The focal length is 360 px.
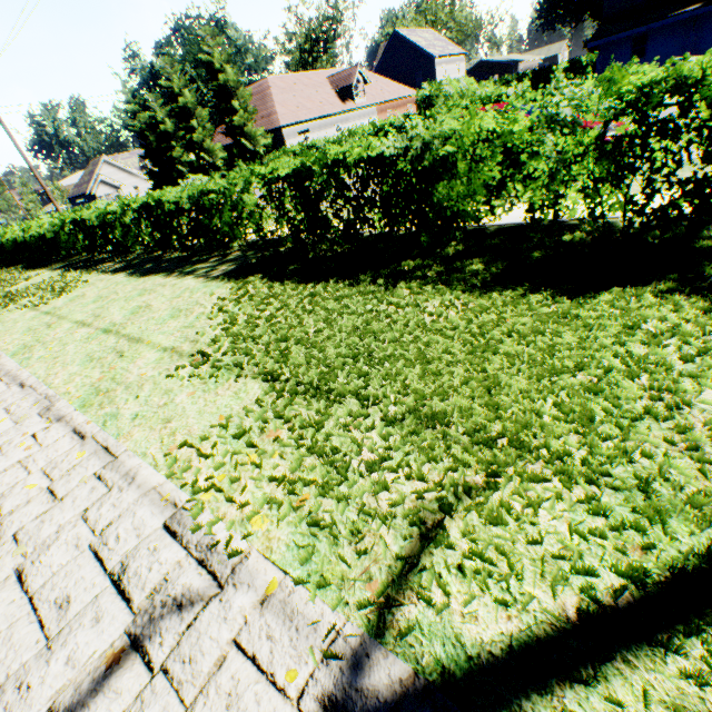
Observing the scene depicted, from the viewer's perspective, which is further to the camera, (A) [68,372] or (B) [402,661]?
(A) [68,372]

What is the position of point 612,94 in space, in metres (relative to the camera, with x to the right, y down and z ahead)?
(2.69, -2.75, 3.73)

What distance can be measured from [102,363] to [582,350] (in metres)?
6.18

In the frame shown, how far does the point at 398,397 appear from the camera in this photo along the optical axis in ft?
10.1

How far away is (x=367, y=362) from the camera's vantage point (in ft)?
11.6

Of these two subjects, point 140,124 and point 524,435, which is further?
point 140,124

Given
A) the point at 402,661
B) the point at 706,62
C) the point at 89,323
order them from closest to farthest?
the point at 402,661 < the point at 706,62 < the point at 89,323

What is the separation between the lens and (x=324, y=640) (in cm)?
173

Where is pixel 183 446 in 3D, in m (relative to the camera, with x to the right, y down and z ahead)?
(-1.57, 0.82, 3.23)

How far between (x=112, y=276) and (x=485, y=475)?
40.9 ft

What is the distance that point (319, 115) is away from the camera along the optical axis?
33.5m

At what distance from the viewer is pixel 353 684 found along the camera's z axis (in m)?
1.58

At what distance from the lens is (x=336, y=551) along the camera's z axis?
2.10 meters

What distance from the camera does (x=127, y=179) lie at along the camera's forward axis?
6134 cm

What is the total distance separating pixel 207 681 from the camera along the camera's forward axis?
1.72 m

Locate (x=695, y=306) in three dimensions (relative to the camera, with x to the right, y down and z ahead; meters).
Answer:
(2.90, -0.42, 3.04)

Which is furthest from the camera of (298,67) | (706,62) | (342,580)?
(298,67)

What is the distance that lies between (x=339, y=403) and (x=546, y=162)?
4.02 m

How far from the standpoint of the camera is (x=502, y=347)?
329 centimetres

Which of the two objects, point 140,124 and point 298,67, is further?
point 298,67

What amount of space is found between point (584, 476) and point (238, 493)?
2.30 metres

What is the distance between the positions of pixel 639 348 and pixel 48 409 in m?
6.45

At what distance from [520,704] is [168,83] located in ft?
137
